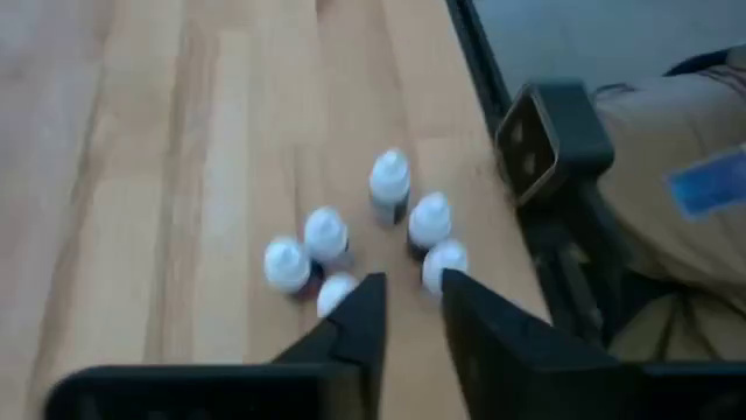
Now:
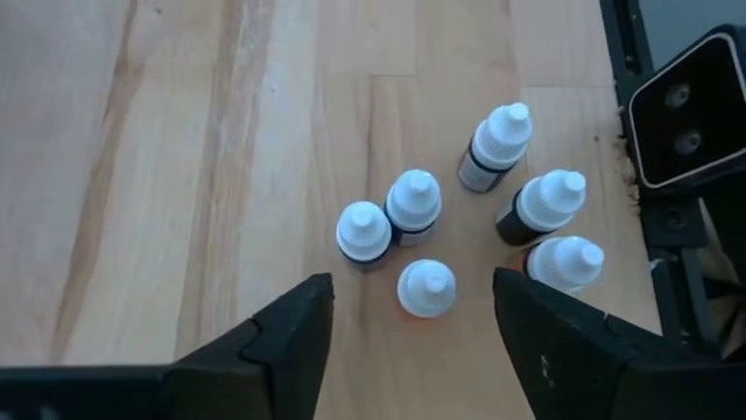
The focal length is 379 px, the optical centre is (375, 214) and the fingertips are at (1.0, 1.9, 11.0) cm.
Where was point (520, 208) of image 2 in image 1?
[410, 231]
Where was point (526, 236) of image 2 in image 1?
[422, 253]
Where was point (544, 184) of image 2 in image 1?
[418, 210]
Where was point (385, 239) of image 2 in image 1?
[305, 272]
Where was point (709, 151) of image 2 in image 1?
[540, 168]
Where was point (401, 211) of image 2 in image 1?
[313, 244]
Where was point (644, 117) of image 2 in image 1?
[505, 150]
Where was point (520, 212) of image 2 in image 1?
[410, 235]
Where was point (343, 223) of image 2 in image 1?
[268, 265]
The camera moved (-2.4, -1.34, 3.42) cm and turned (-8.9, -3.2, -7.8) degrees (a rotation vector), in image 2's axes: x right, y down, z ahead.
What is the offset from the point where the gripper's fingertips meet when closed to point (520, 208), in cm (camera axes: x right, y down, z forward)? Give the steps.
In image 1: (410, 231)
Lens distortion: small
Corrected for the turn = (410, 231) rotated by (8.9, 3.2, 7.8) degrees = (433, 178)
Parallax in x = 433 - 520 = -87 px
Pixels from centre = 433 - 375 = 58 px
Depth = (focal length × move right - pixels from centre × move ahead) / parallax = (379 × (-2.4) - 58 × 3.42) / (-87) = (-909.6 - 198.36) / (-87) = -1107.96 / (-87) = 12.7 cm
Right of the camera = (x - centre x) × depth / focal length = (520 - 375) × 12.7 / 379 = 4.9 cm
Down from the camera = (y - centre y) × depth / focal length = (208 - 214) × 12.7 / 379 = -0.2 cm
From the fingertips = (right, down, depth) - fingertips = (4.9, -0.2, 12.7) - (1.0, 1.9, 11.0) = (3.9, -2.1, 1.7) cm
Is that point where the fingertips would close? no
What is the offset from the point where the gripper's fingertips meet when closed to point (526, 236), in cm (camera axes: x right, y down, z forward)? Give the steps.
In image 1: (422, 253)
Lens distortion: small
Corrected for the turn = (422, 253) rotated by (8.9, 3.2, 7.8) degrees = (442, 202)
Parallax in x = 442 - 526 = -84 px
Pixels from centre = 442 - 375 = 67 px
Depth = (focal length × move right - pixels from centre × move ahead) / parallax = (379 × (-2.4) - 67 × 3.42) / (-84) = (-909.6 - 229.14) / (-84) = -1138.74 / (-84) = 13.6 cm
Right of the camera = (x - centre x) × depth / focal length = (526 - 375) × 13.6 / 379 = 5.4 cm
Down from the camera = (y - centre y) × depth / focal length = (236 - 214) × 13.6 / 379 = 0.8 cm
From the fingertips = (right, down, depth) - fingertips = (5.4, 0.8, 13.6) - (1.0, 1.9, 11.0) = (4.4, -1.1, 2.6) cm
Is that point where the fingertips would close? no
